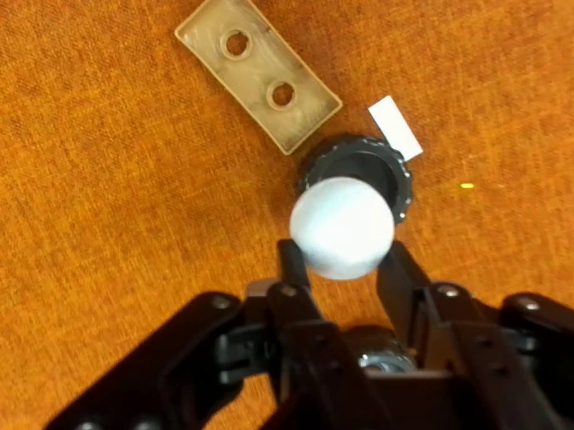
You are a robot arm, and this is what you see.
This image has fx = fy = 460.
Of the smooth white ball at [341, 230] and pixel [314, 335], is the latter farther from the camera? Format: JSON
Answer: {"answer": false}
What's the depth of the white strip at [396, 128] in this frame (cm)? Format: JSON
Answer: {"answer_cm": 26.6}
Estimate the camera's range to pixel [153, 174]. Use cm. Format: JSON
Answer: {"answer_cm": 26.3}
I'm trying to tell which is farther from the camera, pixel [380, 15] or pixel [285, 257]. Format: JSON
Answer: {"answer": "pixel [380, 15]"}
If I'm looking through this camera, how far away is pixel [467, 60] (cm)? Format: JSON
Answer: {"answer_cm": 26.1}
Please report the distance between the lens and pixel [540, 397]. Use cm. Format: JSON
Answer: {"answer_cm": 8.3}
